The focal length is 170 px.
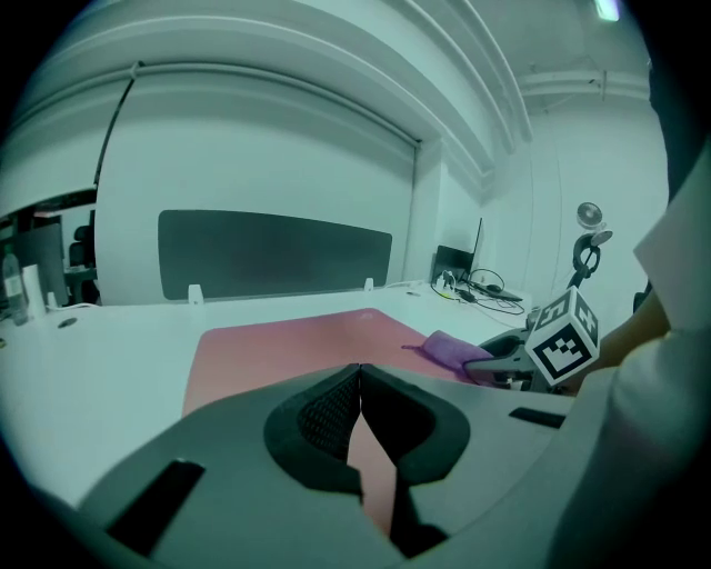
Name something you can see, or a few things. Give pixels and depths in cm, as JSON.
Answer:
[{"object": "cloth", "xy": [453, 349], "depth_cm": 25.2}]

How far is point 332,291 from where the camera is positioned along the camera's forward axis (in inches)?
23.60

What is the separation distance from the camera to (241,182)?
0.538 m

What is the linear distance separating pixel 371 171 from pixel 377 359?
97.6 cm

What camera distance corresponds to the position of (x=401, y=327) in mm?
395

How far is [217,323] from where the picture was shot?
0.297m

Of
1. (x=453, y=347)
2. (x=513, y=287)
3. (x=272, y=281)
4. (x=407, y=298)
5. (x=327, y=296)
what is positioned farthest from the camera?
(x=513, y=287)

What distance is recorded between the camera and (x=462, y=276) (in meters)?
1.209

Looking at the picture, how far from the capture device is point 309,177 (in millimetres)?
687

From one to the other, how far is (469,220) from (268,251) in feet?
5.380

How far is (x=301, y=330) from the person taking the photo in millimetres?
328

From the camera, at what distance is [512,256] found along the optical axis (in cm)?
133.8

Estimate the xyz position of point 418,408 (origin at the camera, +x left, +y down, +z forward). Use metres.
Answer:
(-0.027, 0.055, 0.062)

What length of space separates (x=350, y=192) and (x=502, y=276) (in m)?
1.714

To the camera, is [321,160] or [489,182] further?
[489,182]

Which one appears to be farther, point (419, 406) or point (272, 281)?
point (272, 281)

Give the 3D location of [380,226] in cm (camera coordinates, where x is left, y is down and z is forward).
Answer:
(-14.3, -35.3, 98.9)

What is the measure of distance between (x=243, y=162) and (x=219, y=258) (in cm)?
46.4
